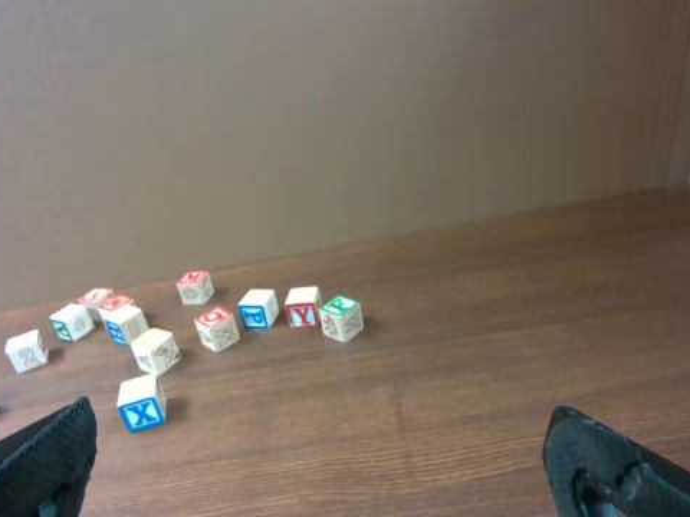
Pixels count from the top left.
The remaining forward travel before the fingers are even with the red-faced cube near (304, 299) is thirty-three centimetres.
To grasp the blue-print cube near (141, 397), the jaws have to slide left.
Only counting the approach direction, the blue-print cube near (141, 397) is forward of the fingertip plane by twenty-one centimetres.
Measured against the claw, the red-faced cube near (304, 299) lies left.
